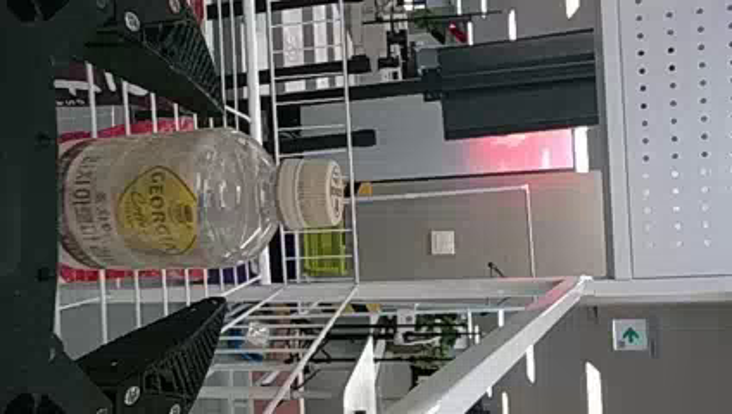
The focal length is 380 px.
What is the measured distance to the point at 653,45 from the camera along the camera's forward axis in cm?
33.9

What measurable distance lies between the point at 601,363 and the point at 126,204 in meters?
3.402

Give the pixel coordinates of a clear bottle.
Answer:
(228,199)

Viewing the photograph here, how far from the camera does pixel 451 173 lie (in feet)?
6.706

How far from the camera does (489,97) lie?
1.304 metres

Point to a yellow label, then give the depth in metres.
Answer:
(159, 211), 0.143 metres

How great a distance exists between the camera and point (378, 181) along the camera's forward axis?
217.7 cm

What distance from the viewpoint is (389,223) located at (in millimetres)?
2057

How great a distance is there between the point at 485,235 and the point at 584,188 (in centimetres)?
59.2

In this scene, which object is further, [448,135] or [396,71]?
[396,71]

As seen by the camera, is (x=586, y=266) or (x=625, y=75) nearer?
(x=625, y=75)

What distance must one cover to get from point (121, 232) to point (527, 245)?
200.8 cm

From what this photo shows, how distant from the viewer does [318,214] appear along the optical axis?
0.156 metres

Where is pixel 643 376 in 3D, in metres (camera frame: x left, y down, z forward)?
(-1.913, 1.211, 2.617)

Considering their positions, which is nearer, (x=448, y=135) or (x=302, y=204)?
(x=302, y=204)

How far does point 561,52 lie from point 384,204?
1118mm

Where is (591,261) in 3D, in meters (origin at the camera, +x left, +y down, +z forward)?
(-1.154, 0.294, 1.957)

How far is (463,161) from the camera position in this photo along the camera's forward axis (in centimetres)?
203.4

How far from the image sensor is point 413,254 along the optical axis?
79.83 inches
